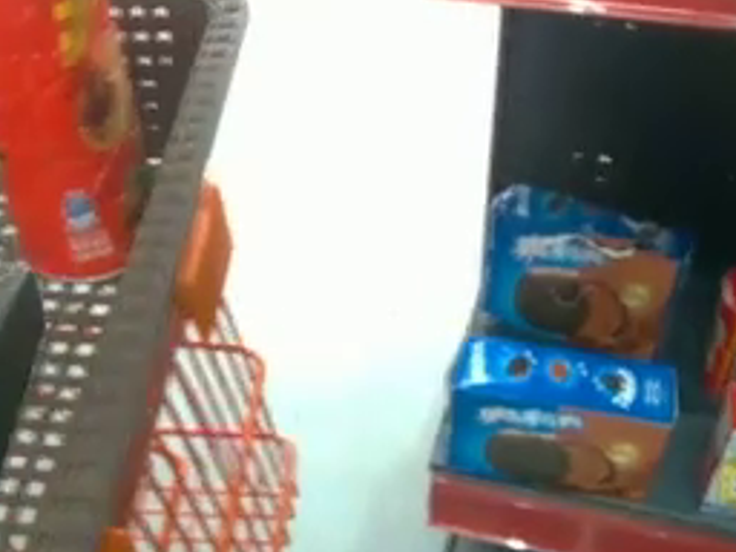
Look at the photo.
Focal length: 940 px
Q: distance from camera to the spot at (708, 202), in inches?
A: 27.9in
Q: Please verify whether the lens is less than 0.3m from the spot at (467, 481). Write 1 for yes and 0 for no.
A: 0
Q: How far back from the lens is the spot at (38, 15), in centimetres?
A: 30.4cm
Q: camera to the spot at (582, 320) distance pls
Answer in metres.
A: 0.721m
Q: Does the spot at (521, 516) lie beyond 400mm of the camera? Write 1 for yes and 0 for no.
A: 1
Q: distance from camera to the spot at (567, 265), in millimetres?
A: 703mm
